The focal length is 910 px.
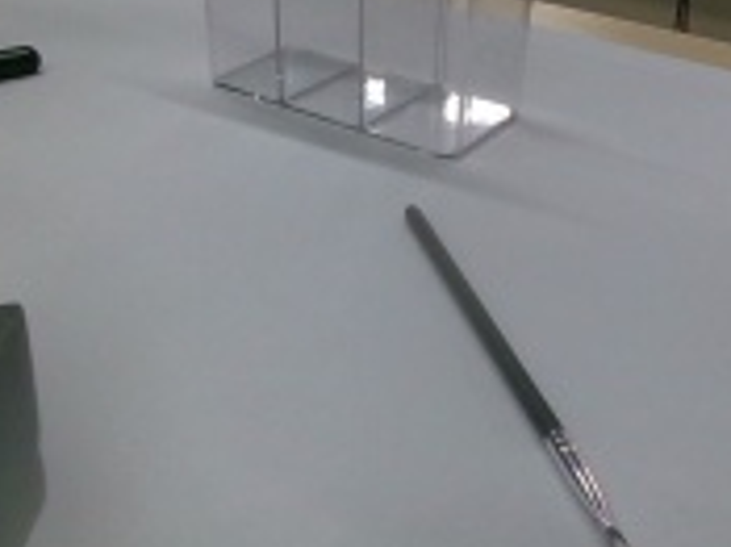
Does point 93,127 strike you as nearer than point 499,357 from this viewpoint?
No

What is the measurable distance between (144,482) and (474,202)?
0.515 ft

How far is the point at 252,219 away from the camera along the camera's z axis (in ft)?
1.002

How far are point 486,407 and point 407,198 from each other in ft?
0.358

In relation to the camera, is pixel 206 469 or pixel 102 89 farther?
pixel 102 89

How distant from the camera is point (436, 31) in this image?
1.039ft

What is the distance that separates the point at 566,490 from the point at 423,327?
68 millimetres

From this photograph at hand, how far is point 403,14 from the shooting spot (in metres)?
0.321

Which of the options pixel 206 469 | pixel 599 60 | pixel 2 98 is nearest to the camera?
pixel 206 469

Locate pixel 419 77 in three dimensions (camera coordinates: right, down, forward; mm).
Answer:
(20, -72, 330)

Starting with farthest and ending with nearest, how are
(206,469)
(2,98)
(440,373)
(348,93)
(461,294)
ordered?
(2,98) → (348,93) → (461,294) → (440,373) → (206,469)

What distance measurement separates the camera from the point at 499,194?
1.055 feet

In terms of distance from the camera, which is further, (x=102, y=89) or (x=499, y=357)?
(x=102, y=89)

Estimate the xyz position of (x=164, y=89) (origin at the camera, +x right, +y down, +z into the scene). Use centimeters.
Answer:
(-8.7, -8.0, 39.6)

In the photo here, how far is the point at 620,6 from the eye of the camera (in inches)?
59.61

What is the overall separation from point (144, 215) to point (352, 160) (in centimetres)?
8.1

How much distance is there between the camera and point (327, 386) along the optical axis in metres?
0.237

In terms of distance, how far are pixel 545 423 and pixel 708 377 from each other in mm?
52

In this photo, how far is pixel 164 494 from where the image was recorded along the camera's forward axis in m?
0.205

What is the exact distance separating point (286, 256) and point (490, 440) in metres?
0.098

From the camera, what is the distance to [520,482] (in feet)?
0.684

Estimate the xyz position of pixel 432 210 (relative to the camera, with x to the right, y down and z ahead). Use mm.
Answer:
(23, -22, 312)

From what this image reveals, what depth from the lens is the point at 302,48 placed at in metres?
0.358
